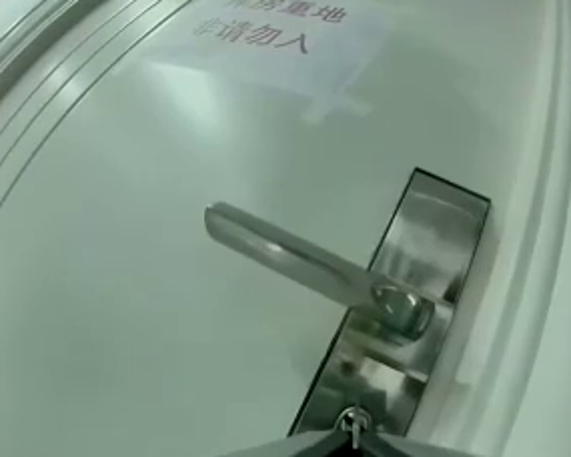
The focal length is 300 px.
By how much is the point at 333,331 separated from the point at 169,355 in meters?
0.12

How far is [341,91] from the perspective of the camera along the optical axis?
0.29m

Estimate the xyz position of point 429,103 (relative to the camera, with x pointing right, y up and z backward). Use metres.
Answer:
(0.135, 0.127, -0.268)

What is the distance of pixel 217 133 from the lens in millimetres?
293

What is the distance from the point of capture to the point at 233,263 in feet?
0.76

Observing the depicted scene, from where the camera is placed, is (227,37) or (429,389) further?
(227,37)

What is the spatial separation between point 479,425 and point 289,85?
334 mm

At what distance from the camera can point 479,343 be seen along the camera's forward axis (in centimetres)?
15.7

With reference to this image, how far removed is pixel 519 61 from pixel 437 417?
0.41 metres

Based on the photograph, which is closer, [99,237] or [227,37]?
[99,237]

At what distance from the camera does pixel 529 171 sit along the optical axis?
20.7 centimetres

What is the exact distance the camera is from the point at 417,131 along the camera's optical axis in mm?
255

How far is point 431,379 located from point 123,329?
231 mm

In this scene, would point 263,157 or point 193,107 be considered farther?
point 193,107

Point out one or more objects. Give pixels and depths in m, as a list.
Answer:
- key [351,419]: 0.159 m

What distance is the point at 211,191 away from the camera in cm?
26.4

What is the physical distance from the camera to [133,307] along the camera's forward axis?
0.763 feet

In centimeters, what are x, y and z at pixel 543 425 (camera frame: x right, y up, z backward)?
(13.8, -10.7, -10.5)
